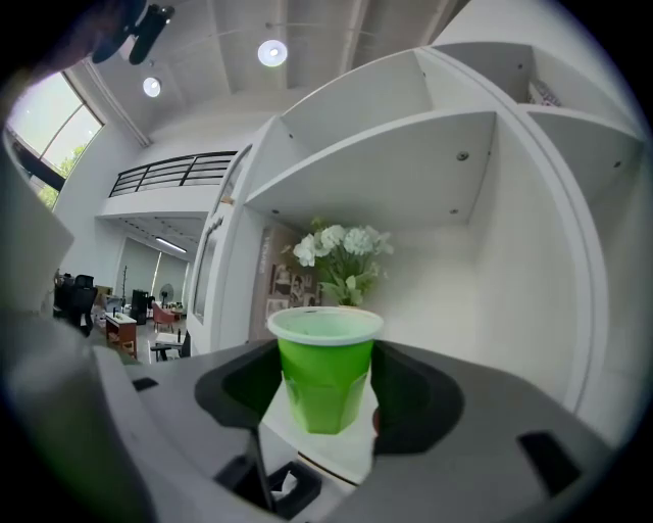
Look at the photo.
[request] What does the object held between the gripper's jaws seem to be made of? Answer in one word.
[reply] Plastic
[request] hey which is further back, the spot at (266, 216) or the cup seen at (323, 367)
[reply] the spot at (266, 216)
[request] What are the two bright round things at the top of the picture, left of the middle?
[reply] Ceiling lights
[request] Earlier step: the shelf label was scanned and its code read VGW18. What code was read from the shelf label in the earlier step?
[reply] VGW18
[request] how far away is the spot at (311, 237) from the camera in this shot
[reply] Roughly 26.7 centimetres from the viewpoint.
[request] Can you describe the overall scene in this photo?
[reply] A wide fisheye view shows a green item with a white rim held between dark gripper jaws in front of white curved shelving. White flowers with green leaves stand on the shelf behind it. To the left is a bright, high-ceilinged room with a balcony railing, a large window, and office furniture.
